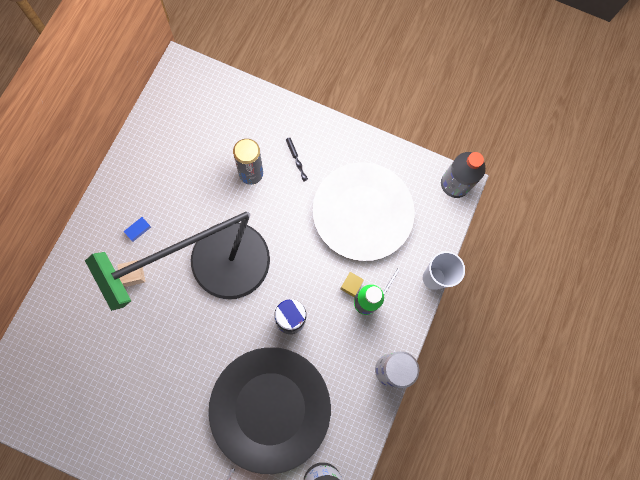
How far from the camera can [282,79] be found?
207.6 centimetres

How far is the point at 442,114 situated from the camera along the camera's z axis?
81.60 inches

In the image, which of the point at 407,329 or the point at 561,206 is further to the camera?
the point at 561,206

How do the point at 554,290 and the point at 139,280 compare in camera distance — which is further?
the point at 554,290

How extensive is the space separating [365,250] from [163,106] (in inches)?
21.66

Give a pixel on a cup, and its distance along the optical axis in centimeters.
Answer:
(444,271), 120.7 centimeters

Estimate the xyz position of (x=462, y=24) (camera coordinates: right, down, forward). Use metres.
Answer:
(0.534, -0.808, 2.162)

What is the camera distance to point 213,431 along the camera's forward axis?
1112mm

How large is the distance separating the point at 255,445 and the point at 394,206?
565 mm

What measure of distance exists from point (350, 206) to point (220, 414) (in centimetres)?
50.2

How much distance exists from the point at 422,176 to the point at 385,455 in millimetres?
966

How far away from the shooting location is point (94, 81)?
1082mm

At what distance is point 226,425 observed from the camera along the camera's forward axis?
112.2 cm

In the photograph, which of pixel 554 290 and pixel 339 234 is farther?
pixel 554 290

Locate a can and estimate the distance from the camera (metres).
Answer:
[248,161], 1.120 metres

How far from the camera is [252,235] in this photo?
1204mm

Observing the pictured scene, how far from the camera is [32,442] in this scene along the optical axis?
1.11m

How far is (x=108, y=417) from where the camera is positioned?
44.33 inches

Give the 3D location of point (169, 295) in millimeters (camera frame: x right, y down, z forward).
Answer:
(-309, 114, 1186)
